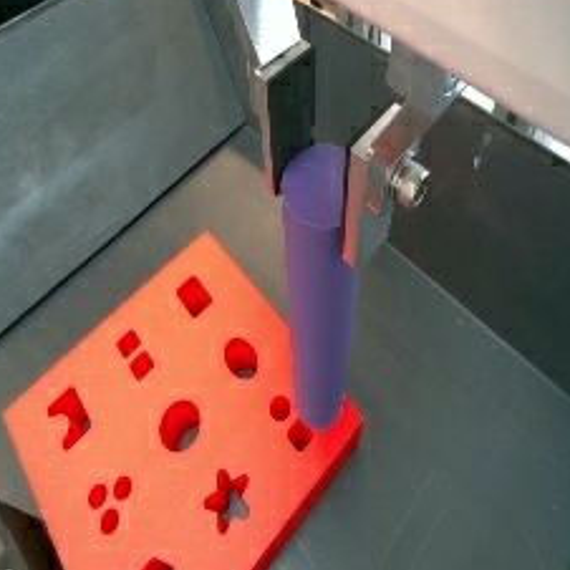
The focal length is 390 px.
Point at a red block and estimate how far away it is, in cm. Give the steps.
Position in the image: (165, 407)
Edges: (76, 343), (268, 561)
Size in the image = √((268 − 76)² + (561 − 343)²) = 290 px
Real size ≈ 23.2 cm
Distance = focal length × real size / size in the image = 390 × 23.2 / 290 = 31.2 cm
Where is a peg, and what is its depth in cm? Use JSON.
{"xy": [319, 293], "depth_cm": 16.2}
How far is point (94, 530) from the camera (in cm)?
30.1
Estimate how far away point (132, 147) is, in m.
0.499
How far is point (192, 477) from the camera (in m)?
0.316
